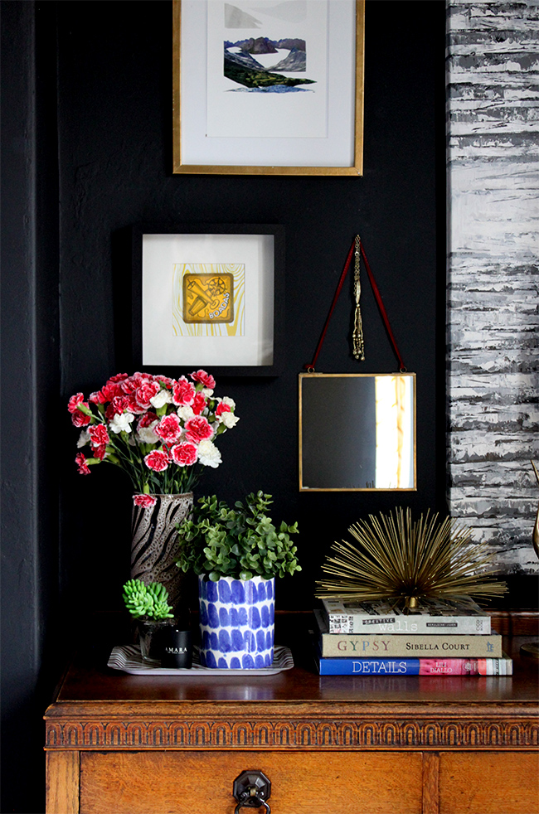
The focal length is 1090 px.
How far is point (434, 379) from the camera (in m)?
1.586
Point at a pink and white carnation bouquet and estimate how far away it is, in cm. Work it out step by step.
Pixel: (153, 430)
Opposite edges: (80, 432), (235, 425)
Size in pixels = √((235 − 80)² + (432 − 425)²) = 155 px
Real size ≈ 20.2 cm
Depth = focal length × real size / size in pixels = 1090 × 20.2 / 155 = 142.1 cm
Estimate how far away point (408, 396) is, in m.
1.574
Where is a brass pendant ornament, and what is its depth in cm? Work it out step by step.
Pixel: (358, 311)
Opposite edges: (356, 234), (360, 360)
Size in pixels = √((360 − 356)² + (360 − 234)²) = 126 px
Real size ≈ 18.1 cm
Depth = focal length × real size / size in pixels = 1090 × 18.1 / 126 = 156.6 cm
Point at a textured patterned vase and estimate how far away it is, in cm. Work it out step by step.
Pixel: (159, 542)
Opposite edges: (162, 495), (172, 607)
Size in pixels = √((172 − 162)² + (607 − 495)²) = 112 px
Real size ≈ 14.7 cm
Depth = focal length × real size / size in pixels = 1090 × 14.7 / 112 = 143.1 cm
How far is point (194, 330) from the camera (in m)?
1.550
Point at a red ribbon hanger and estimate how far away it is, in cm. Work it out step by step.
Pixel: (377, 299)
Opposite edges: (354, 238), (400, 372)
Size in pixels = √((400 − 354)² + (372 − 238)²) = 142 px
Real size ≈ 20.6 cm
Depth = focal length × real size / size in pixels = 1090 × 20.6 / 142 = 158.1 cm
